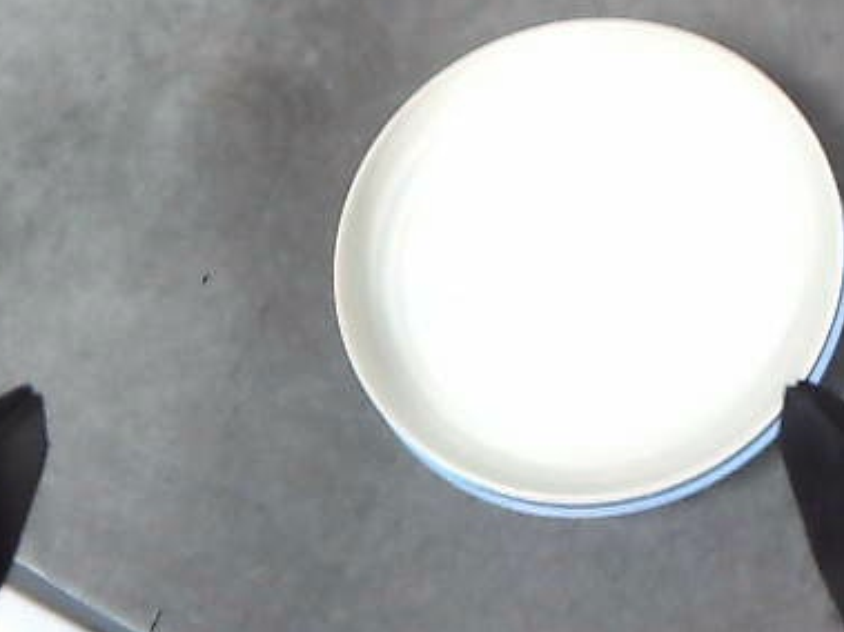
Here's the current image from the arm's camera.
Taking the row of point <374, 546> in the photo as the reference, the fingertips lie above it.
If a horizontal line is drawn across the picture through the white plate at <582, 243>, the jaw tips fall below it.
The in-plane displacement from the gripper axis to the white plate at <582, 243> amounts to 7.2 centimeters to the right and 11.0 centimeters down.
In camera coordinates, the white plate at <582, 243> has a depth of 42.8 centimeters.
